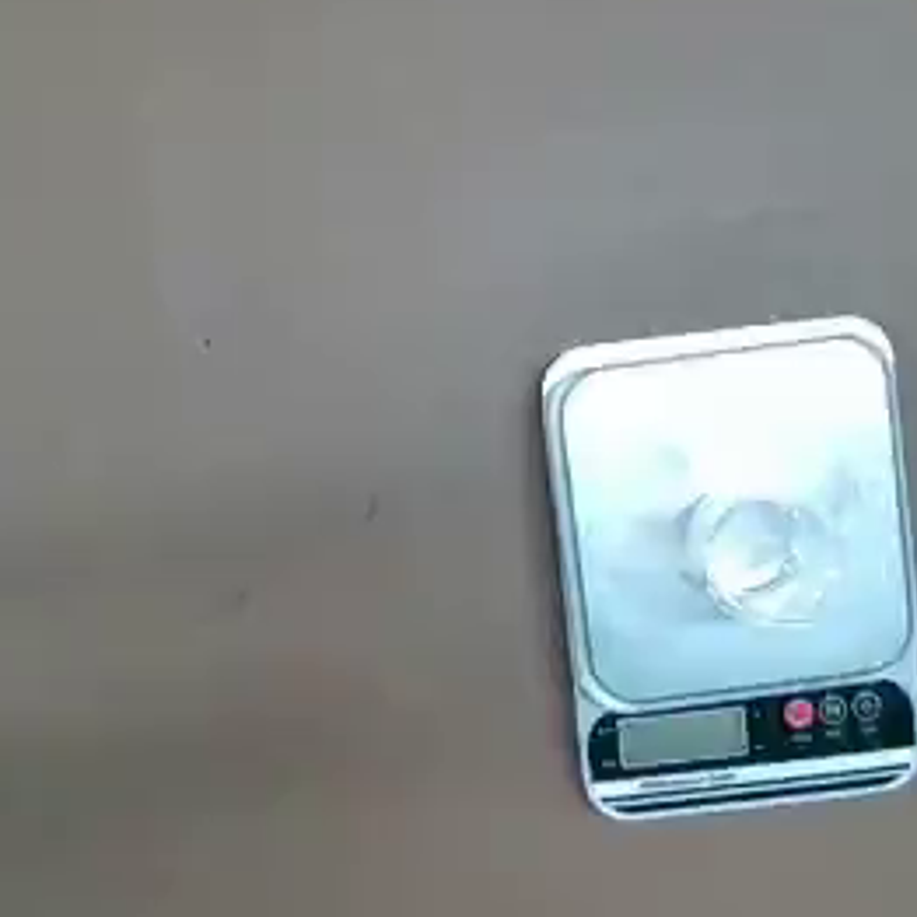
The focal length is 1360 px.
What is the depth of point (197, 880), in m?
0.60
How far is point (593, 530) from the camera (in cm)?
56.1
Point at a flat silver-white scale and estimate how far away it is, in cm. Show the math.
Location: (638, 617)
Edge pixels: (713, 332), (762, 806)
Apparent size = √((762 − 713)² + (806 − 332)²) = 477 px
True size ≈ 20.7 cm
Distance = focal length × true size / apparent size = 1360 × 20.7 / 477 = 59.0 cm
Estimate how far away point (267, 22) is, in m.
0.57
